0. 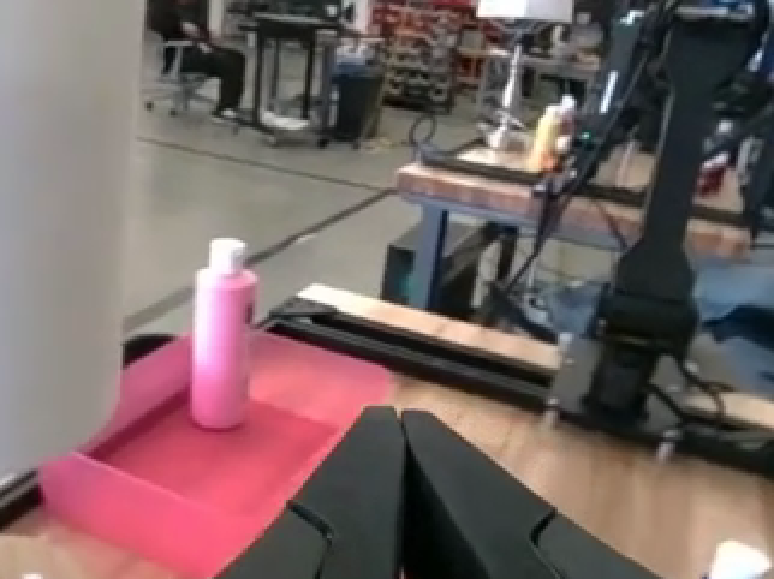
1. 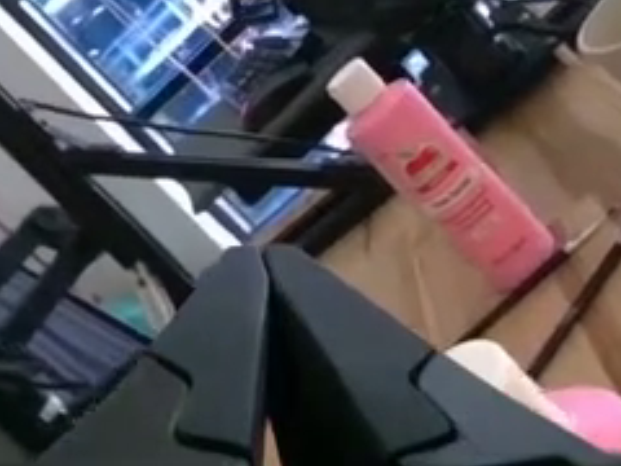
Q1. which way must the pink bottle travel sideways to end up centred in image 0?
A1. Right

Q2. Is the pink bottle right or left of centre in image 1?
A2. Right

